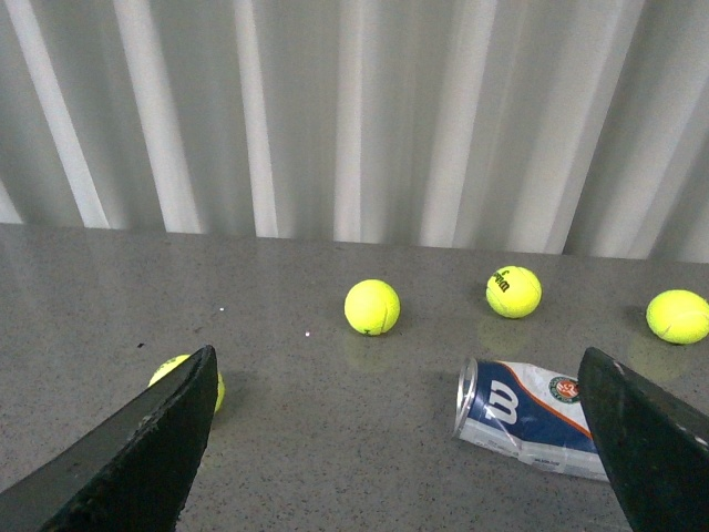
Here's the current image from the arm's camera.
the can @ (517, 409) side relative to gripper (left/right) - Right.
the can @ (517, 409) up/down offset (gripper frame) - Down 23 cm.
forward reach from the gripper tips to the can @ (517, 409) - 19 cm.
